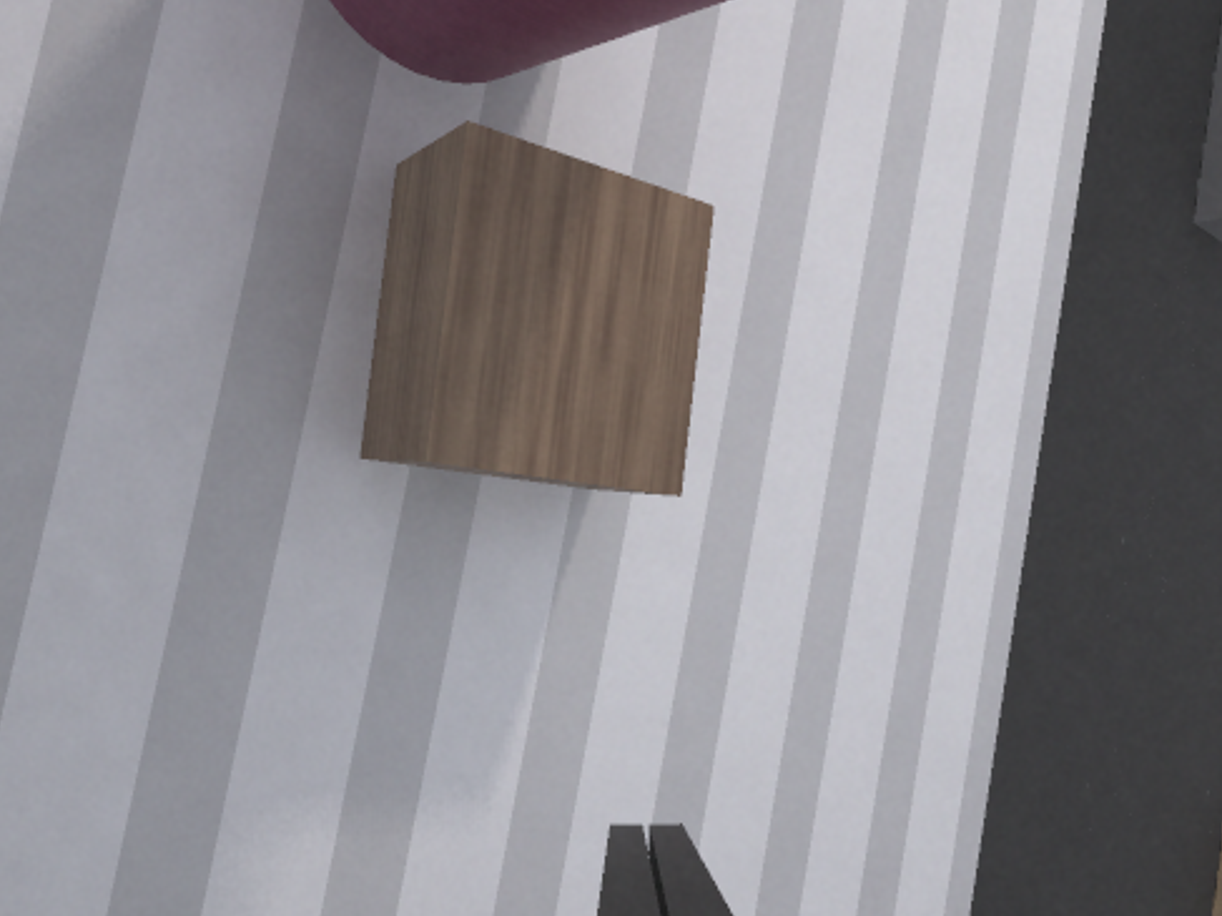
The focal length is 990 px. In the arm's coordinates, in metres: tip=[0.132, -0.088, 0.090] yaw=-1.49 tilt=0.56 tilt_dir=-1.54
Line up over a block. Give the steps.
Block: pixel (535, 317)
Where the gripper would land: (452, 729)
Offset right in the image ≈ 0.004 m
Offset up in the image ≈ 0.082 m
Image right, in the arm's axes = (cos(yaw), sin(yaw)) = (cos(-1.49), sin(-1.49)) = (0.081, -0.997)
Image up, in the arm's axes = (-sin(yaw), cos(yaw)) = (0.997, 0.081)
Move = offset right × image right + offset up × image up = 0.004 × (0.081, -0.997) + 0.082 × (0.997, 0.081) = (0.082, 0.003) m
Goal = tip + move = (0.132, -0.088) + (0.082, 0.003) = (0.214, -0.085) m
Length of the move = √(0.082² + 0.003²) = 0.082 m
Lined up already (within 0.02 m)? 0.082 ≥ 0.02, so no
